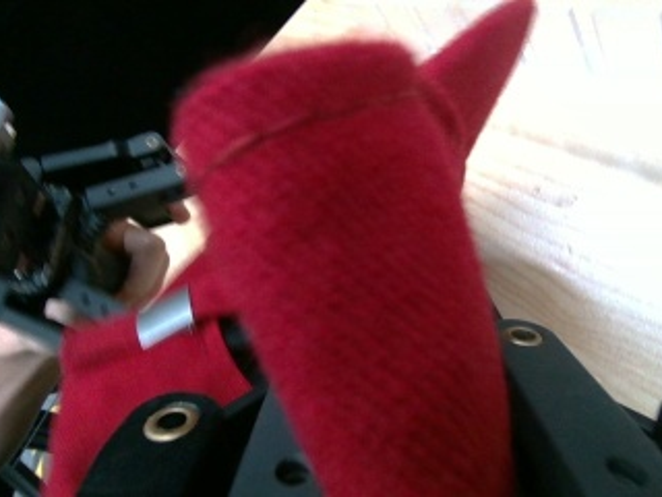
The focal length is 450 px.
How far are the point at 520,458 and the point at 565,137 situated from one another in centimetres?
21.9

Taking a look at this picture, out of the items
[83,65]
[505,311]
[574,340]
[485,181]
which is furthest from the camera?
[83,65]

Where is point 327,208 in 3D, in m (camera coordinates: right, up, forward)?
(0.000, 0.005, 0.057)

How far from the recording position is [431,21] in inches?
10.68

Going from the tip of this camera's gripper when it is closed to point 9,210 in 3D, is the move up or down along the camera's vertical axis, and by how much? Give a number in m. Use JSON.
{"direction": "up", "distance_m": 0.022}

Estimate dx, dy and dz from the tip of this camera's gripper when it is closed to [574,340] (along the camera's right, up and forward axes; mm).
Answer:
(88, -33, 75)

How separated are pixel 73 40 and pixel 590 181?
0.77 m

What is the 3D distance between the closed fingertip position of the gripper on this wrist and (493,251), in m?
0.14

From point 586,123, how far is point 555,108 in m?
0.02

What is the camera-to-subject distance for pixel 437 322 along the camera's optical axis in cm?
6.0

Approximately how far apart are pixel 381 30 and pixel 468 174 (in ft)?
0.44

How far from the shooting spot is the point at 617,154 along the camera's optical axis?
214 millimetres

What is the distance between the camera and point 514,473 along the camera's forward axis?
2.51 inches

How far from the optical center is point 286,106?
0.06 metres

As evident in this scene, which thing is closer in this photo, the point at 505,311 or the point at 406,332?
the point at 406,332

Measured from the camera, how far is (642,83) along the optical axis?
0.639 ft

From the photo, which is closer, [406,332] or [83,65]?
[406,332]

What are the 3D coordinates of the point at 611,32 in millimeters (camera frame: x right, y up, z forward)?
(120, 93, 183)

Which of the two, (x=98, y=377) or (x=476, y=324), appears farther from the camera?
(x=98, y=377)

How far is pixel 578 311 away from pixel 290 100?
0.18 metres

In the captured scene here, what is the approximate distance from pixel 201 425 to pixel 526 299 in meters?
0.18

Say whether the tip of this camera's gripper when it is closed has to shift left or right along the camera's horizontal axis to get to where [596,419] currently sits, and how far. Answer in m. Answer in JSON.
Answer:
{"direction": "right", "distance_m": 0.020}

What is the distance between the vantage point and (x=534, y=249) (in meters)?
0.22

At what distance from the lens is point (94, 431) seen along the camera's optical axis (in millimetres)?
122

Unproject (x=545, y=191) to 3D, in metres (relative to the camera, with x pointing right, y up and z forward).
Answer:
(0.112, 0.030, 0.228)

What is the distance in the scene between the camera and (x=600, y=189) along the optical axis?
0.21 meters

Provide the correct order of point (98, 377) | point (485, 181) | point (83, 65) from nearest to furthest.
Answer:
point (98, 377), point (485, 181), point (83, 65)
